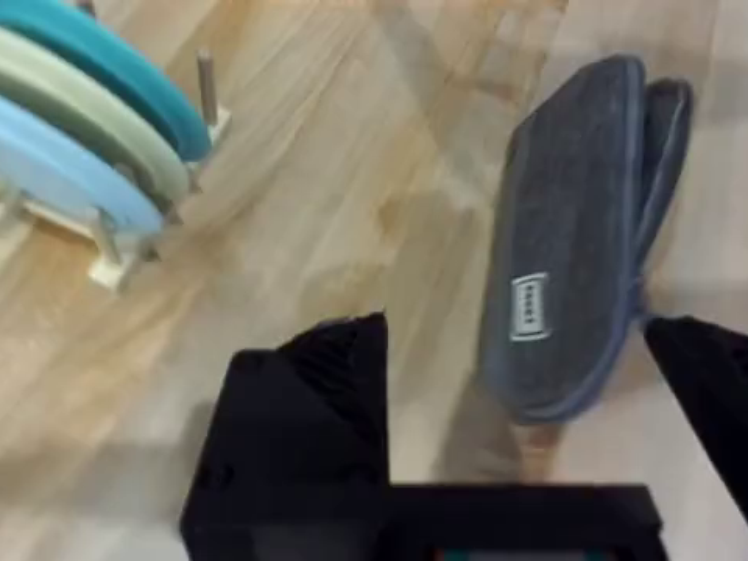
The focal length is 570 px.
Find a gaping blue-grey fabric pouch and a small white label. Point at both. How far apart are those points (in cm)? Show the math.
Gaping blue-grey fabric pouch: at (600, 142), depth ≈ 32.8 cm
Small white label: at (530, 329), depth ≈ 30.8 cm
Offset across the image ≈ 11.6 cm
Depth offset = 32.8 - 30.8 = 2.0 cm
Distance = sqrt(offset across the image^2 + depth offset^2) = sqrt(11.6^2 + 2.0^2) = 11.8 cm
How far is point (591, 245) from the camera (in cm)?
28.7
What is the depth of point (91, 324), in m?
0.292
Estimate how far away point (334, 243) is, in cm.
34.4
